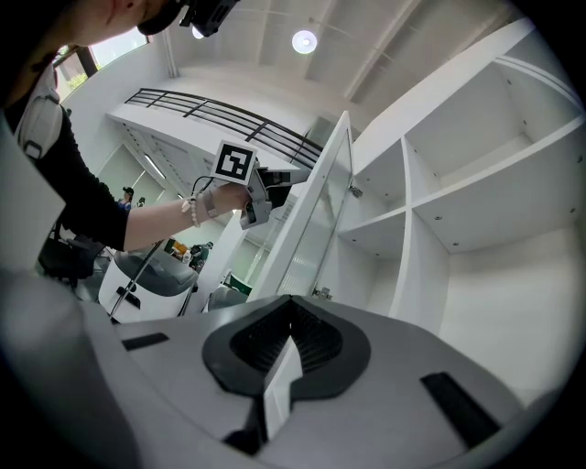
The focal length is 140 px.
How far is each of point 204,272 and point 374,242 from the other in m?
1.53

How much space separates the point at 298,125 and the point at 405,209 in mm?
3313

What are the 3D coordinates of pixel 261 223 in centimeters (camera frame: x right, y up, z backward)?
(-6.1, 1.5, -27.8)

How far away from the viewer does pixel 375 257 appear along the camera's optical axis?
51.6cm

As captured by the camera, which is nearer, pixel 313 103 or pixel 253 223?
pixel 253 223

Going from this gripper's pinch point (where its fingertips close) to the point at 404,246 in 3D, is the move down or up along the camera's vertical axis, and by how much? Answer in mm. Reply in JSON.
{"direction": "up", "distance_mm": 24}

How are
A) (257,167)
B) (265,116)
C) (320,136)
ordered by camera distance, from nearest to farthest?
(257,167)
(265,116)
(320,136)

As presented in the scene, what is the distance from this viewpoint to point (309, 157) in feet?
7.74

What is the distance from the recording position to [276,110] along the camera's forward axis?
8.388ft

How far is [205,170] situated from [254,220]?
127.48 inches

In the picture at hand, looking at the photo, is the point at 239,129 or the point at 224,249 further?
the point at 239,129

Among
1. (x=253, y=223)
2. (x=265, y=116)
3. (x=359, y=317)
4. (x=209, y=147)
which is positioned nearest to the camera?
(x=359, y=317)

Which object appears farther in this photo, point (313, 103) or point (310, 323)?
point (313, 103)

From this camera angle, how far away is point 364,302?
1.529 ft

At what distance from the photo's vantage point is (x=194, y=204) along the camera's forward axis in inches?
9.31

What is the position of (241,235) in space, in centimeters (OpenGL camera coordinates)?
(-57.2, -6.2, -152.3)

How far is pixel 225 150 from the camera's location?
19.7 centimetres

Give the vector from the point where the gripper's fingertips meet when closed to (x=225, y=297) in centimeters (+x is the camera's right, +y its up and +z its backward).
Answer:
(-43.6, -39.7, -72.3)

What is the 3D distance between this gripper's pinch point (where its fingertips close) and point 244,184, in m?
0.18

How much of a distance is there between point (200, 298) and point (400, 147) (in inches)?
73.22

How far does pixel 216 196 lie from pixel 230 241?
1.34m

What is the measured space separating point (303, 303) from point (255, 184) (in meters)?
0.20

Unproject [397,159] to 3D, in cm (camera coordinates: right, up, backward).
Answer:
(40.4, 26.9, -41.9)

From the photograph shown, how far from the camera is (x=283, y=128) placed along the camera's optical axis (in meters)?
2.32

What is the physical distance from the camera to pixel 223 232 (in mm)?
1470

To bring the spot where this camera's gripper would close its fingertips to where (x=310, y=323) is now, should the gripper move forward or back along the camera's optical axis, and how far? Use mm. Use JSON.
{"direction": "back", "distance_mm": 30}

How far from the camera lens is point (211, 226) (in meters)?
5.60
